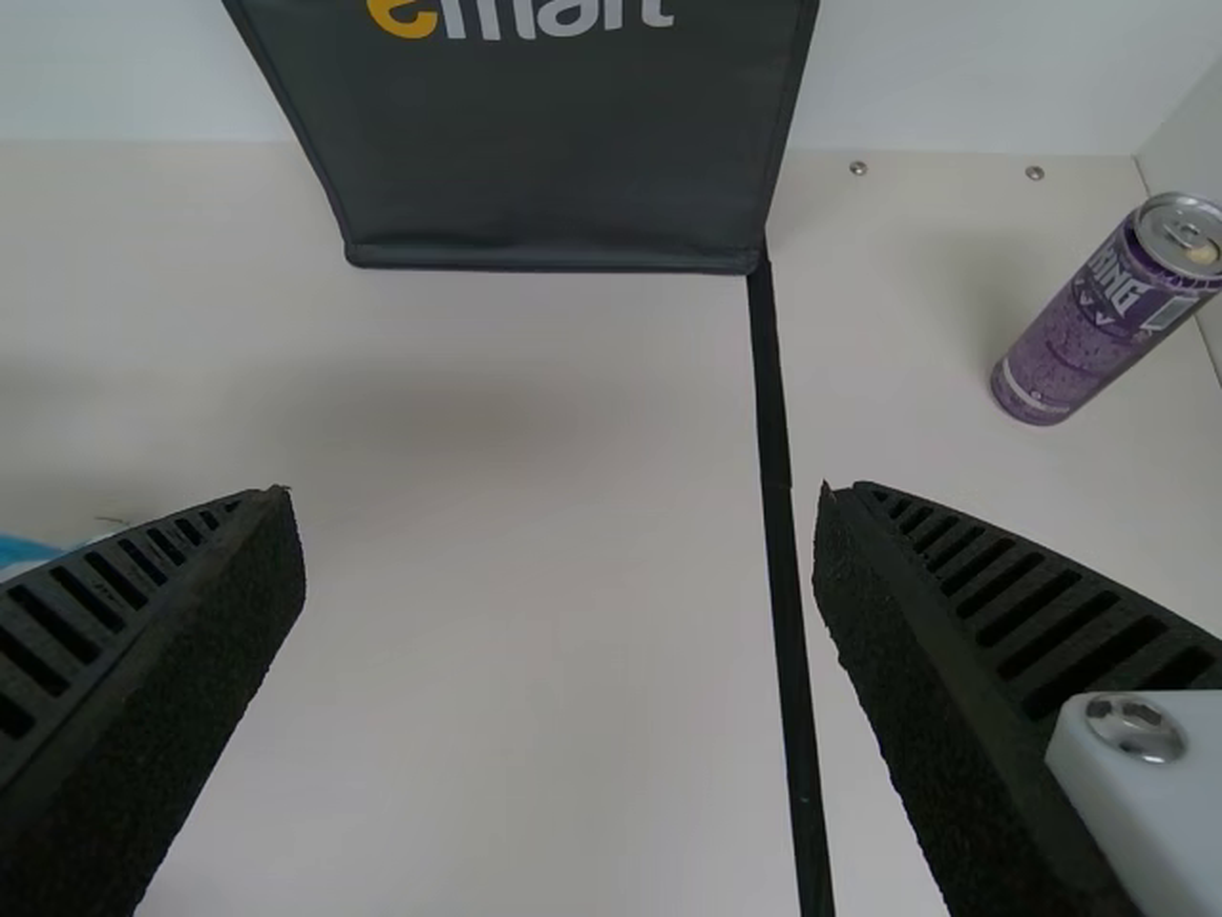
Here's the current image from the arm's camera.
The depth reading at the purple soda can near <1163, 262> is 360 mm.
